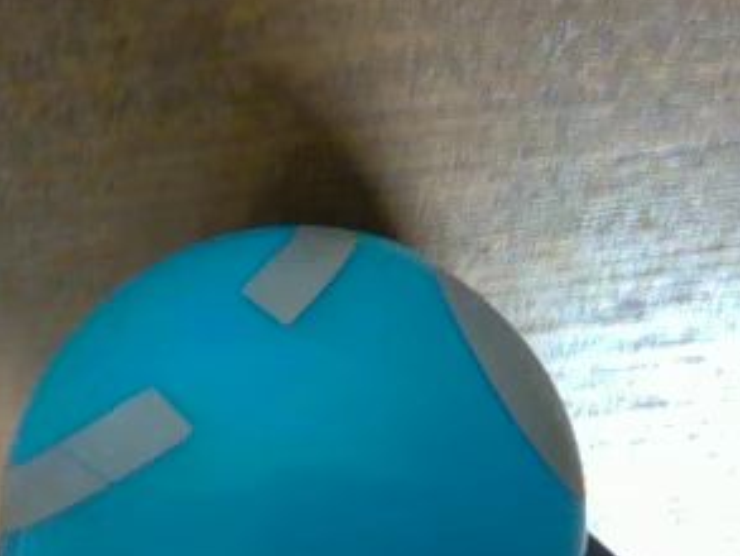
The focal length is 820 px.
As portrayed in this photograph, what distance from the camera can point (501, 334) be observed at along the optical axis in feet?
0.27

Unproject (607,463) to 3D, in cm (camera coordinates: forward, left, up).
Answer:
(12.5, -3.4, -2.7)

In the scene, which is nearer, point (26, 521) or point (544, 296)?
point (26, 521)

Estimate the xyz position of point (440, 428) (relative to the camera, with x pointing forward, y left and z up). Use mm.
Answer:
(73, -6, -13)

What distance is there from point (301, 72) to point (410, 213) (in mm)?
23

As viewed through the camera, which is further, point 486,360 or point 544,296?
point 544,296

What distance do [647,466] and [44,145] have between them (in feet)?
0.32

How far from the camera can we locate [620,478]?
0.415 feet

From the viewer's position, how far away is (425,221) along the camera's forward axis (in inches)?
4.31

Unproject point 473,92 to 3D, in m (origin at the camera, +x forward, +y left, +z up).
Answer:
(0.104, -0.012, 0.023)

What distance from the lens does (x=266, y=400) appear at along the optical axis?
71 mm

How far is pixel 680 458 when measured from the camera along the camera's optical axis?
0.413 ft

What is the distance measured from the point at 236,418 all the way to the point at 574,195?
0.06 meters

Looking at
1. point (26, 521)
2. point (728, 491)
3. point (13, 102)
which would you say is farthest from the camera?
point (728, 491)

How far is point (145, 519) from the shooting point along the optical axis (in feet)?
0.23

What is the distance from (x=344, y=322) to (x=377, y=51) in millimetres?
41

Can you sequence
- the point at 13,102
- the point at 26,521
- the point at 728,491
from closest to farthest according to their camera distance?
1. the point at 26,521
2. the point at 13,102
3. the point at 728,491

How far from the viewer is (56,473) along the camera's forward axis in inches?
2.84

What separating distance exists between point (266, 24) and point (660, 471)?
8.5 cm

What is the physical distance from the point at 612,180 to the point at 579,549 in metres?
0.05

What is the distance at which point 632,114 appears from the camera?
0.11 metres

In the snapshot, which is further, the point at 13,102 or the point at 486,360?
the point at 13,102

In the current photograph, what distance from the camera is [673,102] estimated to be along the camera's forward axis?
107 mm
